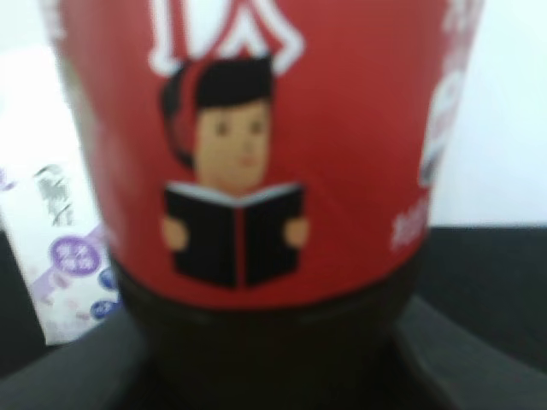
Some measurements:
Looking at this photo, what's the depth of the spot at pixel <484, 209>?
12.8 inches
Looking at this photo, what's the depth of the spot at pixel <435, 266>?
10.4 inches
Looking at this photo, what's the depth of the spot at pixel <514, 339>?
8.4 inches
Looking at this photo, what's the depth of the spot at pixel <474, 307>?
9.2 inches
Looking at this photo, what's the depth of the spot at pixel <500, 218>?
12.8 inches
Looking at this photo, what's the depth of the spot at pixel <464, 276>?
10.1 inches
